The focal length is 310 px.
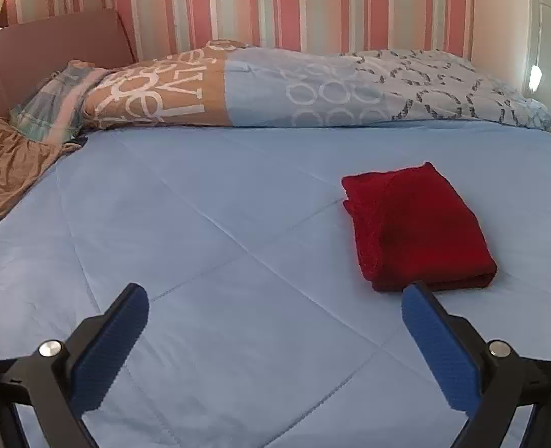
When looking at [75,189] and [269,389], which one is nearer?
[269,389]

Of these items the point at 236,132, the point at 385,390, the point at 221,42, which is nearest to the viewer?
the point at 385,390

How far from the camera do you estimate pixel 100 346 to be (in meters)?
0.076

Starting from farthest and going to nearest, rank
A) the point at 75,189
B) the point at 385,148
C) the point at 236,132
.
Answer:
the point at 236,132 > the point at 385,148 > the point at 75,189

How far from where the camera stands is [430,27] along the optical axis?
56.31 inches

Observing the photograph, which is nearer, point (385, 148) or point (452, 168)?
point (452, 168)

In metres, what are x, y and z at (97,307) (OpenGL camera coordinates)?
(-0.254, -0.126, -0.385)

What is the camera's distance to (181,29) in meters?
1.560

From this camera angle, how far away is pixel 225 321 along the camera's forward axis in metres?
0.381

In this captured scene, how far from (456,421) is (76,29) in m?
1.952

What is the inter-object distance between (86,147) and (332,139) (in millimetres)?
795

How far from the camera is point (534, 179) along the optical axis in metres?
0.603

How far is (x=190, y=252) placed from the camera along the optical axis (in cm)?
48.9

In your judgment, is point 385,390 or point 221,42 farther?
point 221,42

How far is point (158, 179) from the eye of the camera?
2.263 feet

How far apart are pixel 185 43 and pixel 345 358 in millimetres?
1904

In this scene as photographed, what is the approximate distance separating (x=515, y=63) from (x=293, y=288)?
158.4cm

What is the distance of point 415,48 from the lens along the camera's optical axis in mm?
1529

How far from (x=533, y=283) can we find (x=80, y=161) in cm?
113.2

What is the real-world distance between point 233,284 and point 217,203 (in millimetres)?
216

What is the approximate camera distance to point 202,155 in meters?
0.781

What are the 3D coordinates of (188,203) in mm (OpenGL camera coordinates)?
(-173, 40, -605)

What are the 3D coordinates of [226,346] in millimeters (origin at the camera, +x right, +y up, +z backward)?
(-57, -148, -351)
